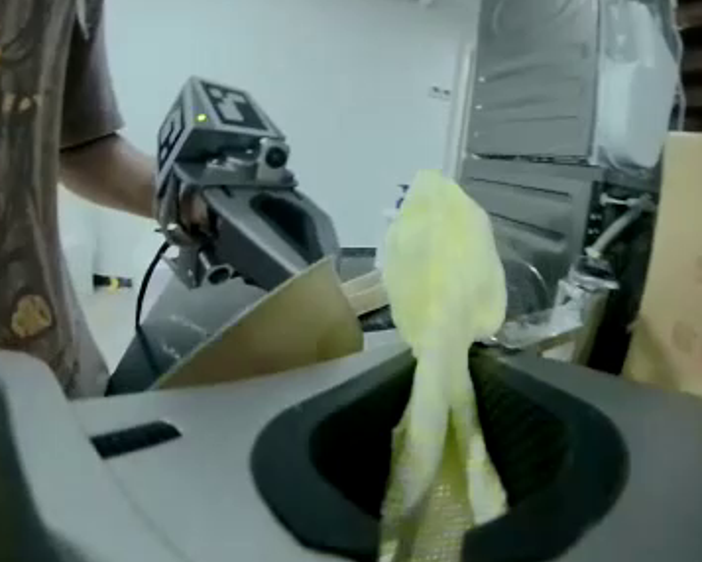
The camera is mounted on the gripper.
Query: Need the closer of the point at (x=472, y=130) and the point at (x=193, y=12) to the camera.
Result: point at (x=472, y=130)
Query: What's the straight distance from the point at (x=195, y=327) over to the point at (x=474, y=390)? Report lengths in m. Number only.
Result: 0.41
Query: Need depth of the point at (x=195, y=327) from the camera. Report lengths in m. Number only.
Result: 0.42
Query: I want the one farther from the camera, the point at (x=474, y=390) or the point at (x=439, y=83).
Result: point at (x=439, y=83)
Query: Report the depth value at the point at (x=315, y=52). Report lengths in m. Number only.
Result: 1.77
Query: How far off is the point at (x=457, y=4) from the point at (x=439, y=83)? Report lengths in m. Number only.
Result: 0.78
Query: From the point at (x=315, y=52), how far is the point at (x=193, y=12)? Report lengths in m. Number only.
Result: 0.92
